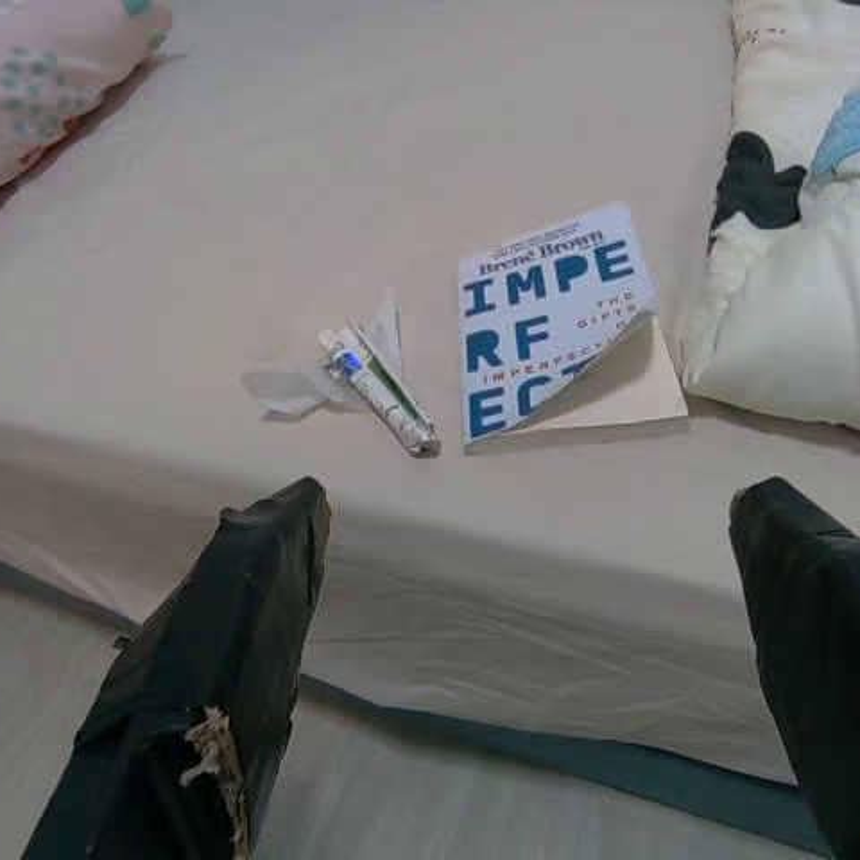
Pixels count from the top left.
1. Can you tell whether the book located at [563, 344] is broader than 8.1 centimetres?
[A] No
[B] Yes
[B] Yes
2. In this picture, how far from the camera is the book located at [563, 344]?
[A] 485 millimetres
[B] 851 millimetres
[A] 485 millimetres
